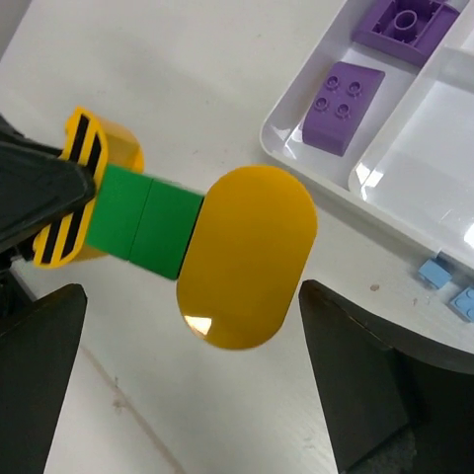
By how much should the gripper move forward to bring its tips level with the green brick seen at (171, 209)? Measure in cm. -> 1.5 cm.
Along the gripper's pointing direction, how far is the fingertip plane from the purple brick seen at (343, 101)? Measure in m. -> 0.156 m.
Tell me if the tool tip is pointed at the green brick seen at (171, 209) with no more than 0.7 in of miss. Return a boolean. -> False
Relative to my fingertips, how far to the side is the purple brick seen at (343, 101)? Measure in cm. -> Right 9.8 cm.
